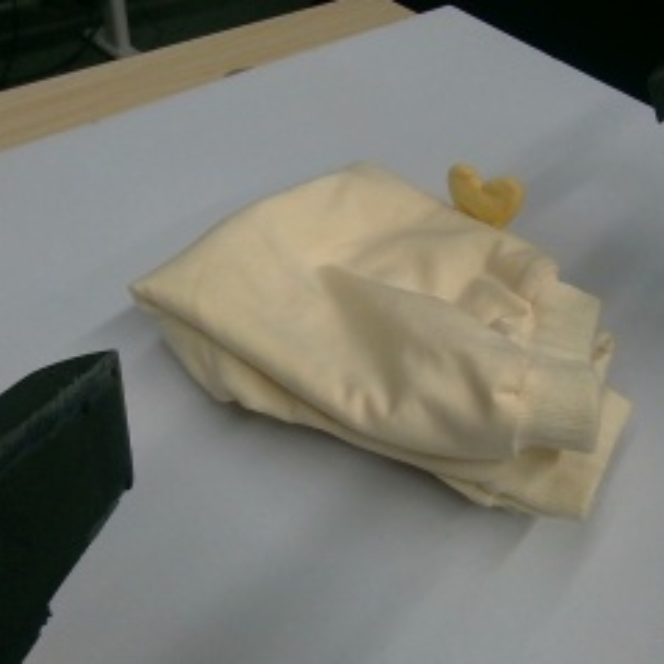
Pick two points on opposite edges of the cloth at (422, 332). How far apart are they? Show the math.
Physical size ~ 20.9 cm
Edges: (196, 242), (625, 413)
Apparent size = sqrt((625 - 196)**2 + (413 - 242)**2) = 462 px
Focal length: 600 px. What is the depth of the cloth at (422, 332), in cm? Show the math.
Distance = focal length * physical size / apparent size = 600 * 20.9 / 462 = 27.1 cm
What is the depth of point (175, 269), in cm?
25.8
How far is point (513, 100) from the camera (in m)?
0.50
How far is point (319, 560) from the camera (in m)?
0.23
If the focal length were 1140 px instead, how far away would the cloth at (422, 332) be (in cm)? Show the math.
Distance = focal length * physical size / apparent size = 1140 * 20.9 / 462 = 51.6 cm
